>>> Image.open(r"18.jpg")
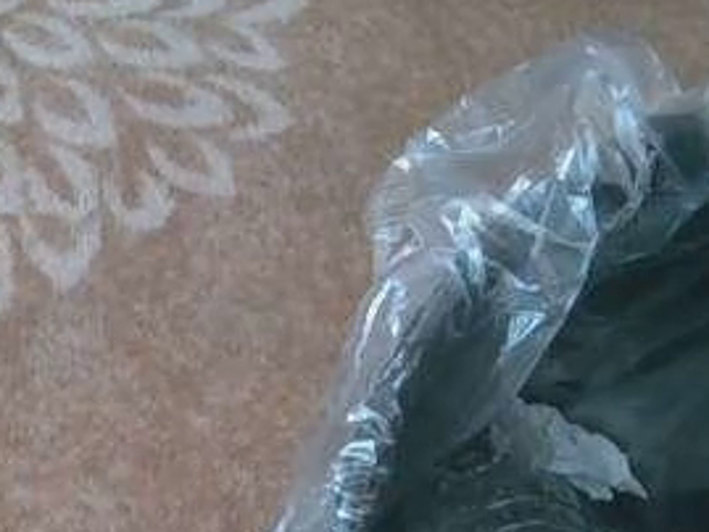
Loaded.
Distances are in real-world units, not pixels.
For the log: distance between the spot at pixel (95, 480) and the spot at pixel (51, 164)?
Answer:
approximately 18.4 cm
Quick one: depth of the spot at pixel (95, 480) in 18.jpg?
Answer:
approximately 46.0 cm
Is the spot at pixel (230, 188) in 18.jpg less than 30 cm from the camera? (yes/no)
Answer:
no
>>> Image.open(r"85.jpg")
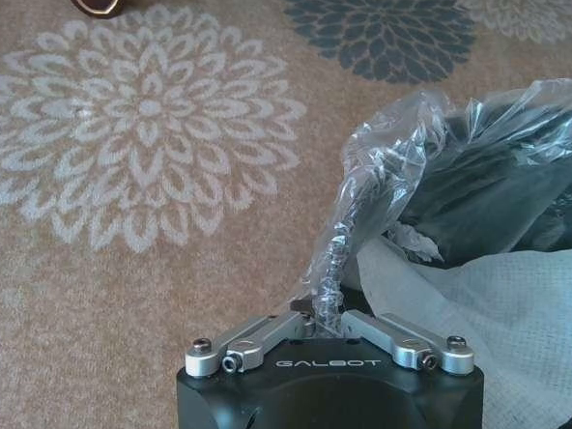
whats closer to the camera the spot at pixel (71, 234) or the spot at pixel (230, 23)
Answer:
the spot at pixel (71, 234)
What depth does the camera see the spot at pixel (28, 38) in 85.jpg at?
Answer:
approximately 58.7 cm
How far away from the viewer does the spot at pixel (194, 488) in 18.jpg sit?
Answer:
approximately 46.8 cm
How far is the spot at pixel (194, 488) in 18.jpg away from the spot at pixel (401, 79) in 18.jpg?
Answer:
approximately 28.8 cm
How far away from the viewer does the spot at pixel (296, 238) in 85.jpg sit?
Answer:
approximately 49.6 cm
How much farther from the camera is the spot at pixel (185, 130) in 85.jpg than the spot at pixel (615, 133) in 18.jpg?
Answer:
35.4 cm
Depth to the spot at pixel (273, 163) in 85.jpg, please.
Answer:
approximately 54.3 cm
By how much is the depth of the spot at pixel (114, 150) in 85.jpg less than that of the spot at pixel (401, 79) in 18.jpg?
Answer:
11.8 cm
